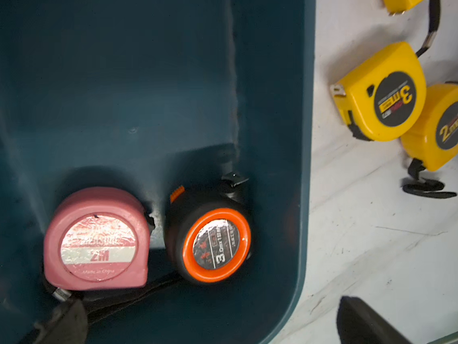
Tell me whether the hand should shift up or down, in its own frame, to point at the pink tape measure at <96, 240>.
To aim directly at the pink tape measure at <96, 240>, the end effector must shift, in its own frame, down.
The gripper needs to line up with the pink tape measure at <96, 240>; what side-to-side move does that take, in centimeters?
5.9 centimeters left.
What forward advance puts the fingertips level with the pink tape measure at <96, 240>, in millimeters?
Something like 54 millimeters.
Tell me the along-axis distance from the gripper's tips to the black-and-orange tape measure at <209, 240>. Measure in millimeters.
That'd be 54 millimeters.
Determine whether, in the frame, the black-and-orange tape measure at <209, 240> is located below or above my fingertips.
The black-and-orange tape measure at <209, 240> appears above the fingertips in the frame.
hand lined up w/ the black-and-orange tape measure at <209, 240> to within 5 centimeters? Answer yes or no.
Yes
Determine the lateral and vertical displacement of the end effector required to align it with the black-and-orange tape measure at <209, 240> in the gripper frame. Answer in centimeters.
Move the gripper 0.5 centimeters right and 2.1 centimeters down.
